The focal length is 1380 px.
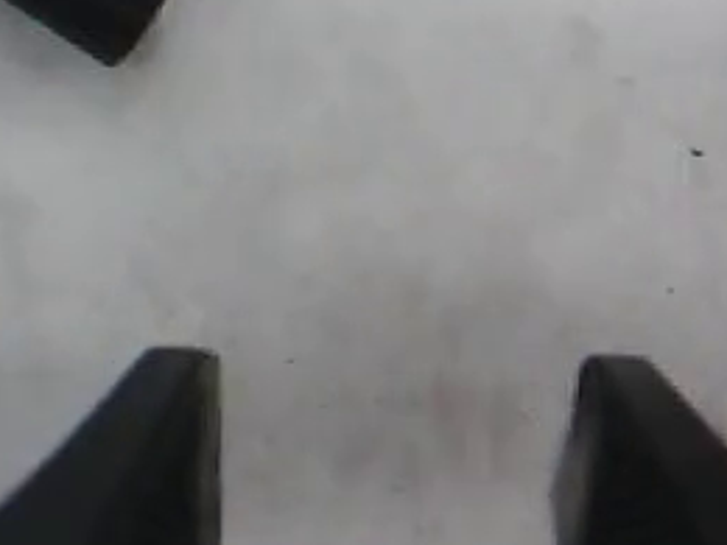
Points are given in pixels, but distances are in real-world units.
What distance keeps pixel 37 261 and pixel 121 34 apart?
40 millimetres

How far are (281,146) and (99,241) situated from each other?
0.04m

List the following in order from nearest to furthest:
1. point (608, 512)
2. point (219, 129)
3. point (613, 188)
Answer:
point (608, 512) → point (219, 129) → point (613, 188)

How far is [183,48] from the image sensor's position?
231 millimetres

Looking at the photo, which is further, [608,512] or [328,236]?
[328,236]

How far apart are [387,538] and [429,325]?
37 mm

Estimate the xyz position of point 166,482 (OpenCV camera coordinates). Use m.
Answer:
(-0.013, 0.014, 0.098)

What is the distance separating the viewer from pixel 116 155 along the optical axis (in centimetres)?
22.8

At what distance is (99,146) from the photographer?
0.745 ft

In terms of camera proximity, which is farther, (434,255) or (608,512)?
(434,255)

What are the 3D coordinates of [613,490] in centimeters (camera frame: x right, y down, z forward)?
(1.9, 1.6, 10.6)

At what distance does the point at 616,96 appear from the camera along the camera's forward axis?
263 millimetres

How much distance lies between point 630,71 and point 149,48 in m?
0.10

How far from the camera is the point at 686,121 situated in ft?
0.88

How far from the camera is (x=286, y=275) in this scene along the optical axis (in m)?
0.24

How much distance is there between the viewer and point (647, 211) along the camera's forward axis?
26.7 centimetres

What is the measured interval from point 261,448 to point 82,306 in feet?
0.13

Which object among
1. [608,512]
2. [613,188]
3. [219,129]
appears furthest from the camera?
[613,188]

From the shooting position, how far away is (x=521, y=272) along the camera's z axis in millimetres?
257

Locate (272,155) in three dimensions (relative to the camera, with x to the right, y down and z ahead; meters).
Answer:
(-0.016, -0.020, 0.238)

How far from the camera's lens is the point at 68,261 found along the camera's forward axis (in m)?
0.23

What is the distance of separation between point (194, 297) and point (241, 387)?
1.7cm

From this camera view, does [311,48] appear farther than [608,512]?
Yes
